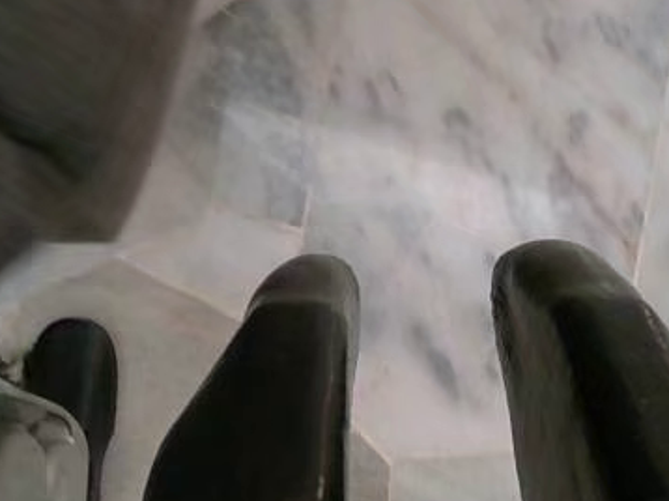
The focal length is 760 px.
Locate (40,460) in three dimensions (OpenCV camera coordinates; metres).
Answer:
(-0.101, 0.072, 0.251)

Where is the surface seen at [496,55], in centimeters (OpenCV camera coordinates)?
(14.7, -17.6, 68.9)

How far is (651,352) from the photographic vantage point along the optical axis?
0.223ft

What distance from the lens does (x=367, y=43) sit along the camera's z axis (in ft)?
2.193

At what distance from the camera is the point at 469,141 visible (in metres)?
0.684

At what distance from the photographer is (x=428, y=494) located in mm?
672

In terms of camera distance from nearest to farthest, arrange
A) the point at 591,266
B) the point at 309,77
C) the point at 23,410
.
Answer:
the point at 591,266
the point at 23,410
the point at 309,77

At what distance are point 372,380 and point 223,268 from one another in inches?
6.54

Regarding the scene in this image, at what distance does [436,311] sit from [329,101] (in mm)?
208

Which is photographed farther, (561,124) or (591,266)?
(561,124)

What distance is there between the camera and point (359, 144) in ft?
2.188

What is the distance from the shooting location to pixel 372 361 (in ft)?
2.187

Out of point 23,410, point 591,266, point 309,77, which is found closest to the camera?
point 591,266

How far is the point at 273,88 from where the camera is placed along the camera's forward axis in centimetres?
65.5

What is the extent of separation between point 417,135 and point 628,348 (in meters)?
0.620

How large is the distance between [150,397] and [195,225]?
0.497 feet

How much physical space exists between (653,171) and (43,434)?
2.065ft

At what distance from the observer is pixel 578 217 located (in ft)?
2.304

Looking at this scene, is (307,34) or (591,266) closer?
(591,266)

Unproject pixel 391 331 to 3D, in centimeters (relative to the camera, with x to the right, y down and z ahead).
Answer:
(5.1, 7.3, 66.8)

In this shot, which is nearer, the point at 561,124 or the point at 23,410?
the point at 23,410

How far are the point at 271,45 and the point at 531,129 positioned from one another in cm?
24.7

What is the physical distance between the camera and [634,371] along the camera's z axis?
6.6 cm
